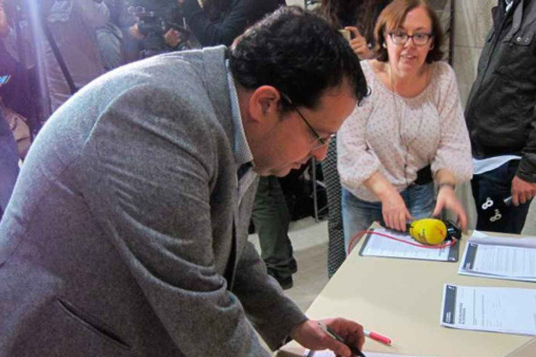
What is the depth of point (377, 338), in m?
1.105
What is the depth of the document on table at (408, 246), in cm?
151.4
